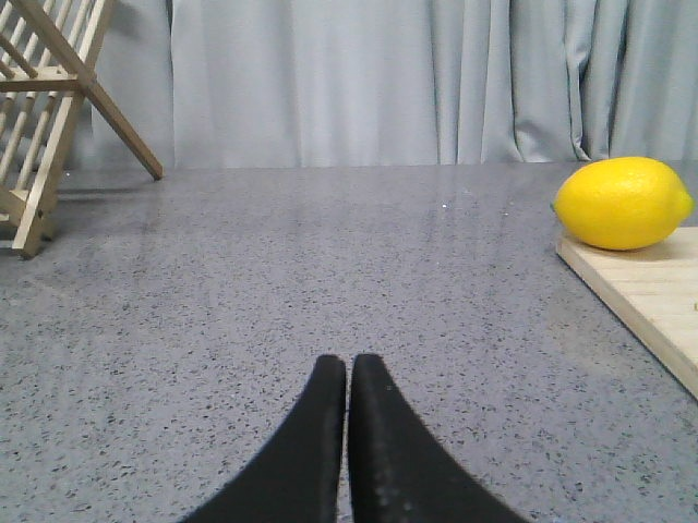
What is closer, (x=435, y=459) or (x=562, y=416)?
(x=435, y=459)

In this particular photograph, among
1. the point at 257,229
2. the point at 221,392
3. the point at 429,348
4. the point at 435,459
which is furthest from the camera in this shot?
the point at 257,229

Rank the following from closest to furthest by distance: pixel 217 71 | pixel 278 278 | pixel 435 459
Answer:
pixel 435 459 → pixel 278 278 → pixel 217 71

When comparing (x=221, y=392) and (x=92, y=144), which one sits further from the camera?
(x=92, y=144)

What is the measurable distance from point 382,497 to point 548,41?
0.727m

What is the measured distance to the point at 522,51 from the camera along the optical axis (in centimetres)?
71.0

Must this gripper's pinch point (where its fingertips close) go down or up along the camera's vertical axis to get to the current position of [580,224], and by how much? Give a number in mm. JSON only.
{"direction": "up", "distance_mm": 43}

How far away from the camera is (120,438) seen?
25.0 centimetres

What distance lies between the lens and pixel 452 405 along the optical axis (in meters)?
0.264

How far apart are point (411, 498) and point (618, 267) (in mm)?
346

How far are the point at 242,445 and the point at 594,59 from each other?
2.186ft

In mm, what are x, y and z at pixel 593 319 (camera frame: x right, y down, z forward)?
(153, 50, 338)

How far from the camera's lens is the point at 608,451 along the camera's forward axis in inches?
9.16

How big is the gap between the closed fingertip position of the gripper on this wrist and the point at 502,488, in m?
0.134

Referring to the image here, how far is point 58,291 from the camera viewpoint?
403 millimetres

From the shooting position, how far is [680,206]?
1.169ft

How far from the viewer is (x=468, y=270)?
414 millimetres

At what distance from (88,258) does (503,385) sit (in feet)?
1.176

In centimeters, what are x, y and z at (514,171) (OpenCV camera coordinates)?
(21.5, -8.9, 70.6)

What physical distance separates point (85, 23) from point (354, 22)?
32.3 cm

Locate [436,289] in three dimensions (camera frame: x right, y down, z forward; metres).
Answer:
(0.063, 0.036, 0.386)

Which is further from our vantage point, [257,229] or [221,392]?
[257,229]

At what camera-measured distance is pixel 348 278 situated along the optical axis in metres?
0.409

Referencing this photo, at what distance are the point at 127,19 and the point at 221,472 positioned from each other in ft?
2.133

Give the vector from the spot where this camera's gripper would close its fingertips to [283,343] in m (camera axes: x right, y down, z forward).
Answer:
(-0.040, 0.030, 0.206)

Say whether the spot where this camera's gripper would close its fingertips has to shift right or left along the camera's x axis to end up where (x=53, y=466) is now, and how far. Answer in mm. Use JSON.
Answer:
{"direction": "left", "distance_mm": 127}

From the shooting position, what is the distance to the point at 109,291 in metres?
0.401
